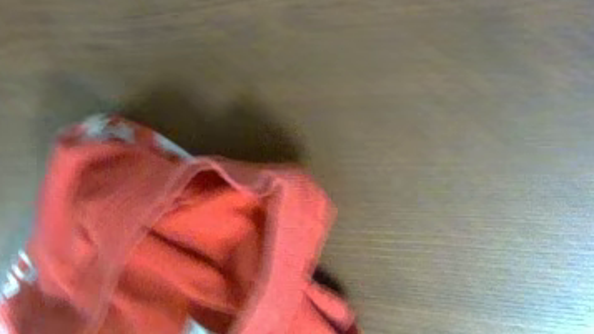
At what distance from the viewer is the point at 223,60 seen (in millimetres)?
264

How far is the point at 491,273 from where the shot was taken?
0.855ft

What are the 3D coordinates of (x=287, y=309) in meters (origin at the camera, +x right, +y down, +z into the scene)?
(-0.005, 0.065, 0.244)

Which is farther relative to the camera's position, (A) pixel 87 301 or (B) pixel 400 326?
(B) pixel 400 326

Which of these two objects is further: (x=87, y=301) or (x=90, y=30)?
(x=90, y=30)

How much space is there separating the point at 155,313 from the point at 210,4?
0.496 feet

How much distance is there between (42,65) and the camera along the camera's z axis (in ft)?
0.954

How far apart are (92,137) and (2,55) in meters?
0.093

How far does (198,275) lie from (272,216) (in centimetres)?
5.1

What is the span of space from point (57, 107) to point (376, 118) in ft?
0.581

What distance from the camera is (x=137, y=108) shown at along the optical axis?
0.928ft

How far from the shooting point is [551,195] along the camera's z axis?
0.805 feet

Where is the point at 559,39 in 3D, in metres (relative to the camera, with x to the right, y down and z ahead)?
(0.098, -0.048, 0.230)

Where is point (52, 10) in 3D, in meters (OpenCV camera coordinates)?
(-0.132, -0.085, 0.280)

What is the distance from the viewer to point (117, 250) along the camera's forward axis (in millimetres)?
244

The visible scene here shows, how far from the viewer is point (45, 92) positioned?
0.295 metres

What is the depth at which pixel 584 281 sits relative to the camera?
0.825 feet

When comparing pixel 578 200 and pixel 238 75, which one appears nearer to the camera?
pixel 578 200

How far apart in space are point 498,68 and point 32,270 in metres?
0.260

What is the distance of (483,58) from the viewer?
0.238 metres

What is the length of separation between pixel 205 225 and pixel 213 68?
3.04 inches
